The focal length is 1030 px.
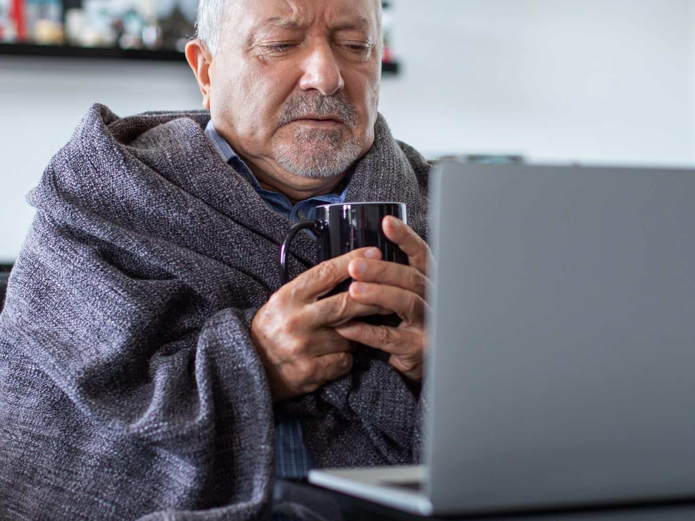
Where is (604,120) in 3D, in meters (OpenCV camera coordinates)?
(0.99, -0.54, 3.92)

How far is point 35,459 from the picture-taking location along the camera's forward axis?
119cm

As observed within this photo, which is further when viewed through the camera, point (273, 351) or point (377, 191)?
point (377, 191)

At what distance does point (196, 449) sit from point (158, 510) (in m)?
0.09

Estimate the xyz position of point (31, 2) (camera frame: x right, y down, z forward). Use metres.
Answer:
(-0.95, -0.78, 3.21)

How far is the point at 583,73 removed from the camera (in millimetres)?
3904

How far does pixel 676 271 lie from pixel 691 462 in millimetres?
137

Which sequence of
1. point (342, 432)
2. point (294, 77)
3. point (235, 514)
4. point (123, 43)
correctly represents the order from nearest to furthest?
point (235, 514)
point (342, 432)
point (294, 77)
point (123, 43)

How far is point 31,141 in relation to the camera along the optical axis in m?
3.27

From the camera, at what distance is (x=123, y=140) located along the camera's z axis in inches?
57.2

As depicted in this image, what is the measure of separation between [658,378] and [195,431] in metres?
0.53

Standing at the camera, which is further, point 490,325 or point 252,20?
point 252,20

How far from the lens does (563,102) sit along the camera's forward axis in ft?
12.7

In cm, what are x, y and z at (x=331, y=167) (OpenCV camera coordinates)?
(-2, -13, 144)

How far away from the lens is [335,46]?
58.6 inches

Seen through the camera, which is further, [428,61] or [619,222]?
[428,61]

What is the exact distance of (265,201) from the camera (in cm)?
146

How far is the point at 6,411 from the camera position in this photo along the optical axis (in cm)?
124

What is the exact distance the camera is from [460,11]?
3.76 metres

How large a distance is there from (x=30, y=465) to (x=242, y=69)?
2.00 feet

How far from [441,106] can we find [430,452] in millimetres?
3162

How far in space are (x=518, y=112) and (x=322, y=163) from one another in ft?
8.24

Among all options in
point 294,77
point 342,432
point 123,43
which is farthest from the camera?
point 123,43
